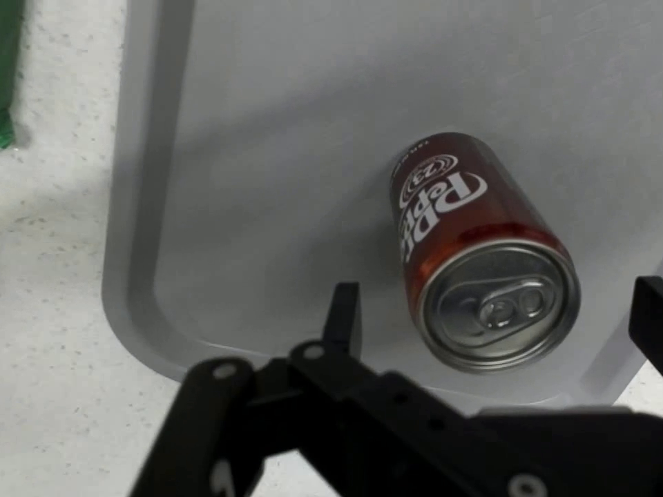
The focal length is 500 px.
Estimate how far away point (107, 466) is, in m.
0.335
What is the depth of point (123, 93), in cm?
20.4
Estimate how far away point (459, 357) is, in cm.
17.2
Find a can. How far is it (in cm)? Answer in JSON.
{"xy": [494, 294], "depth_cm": 16.1}
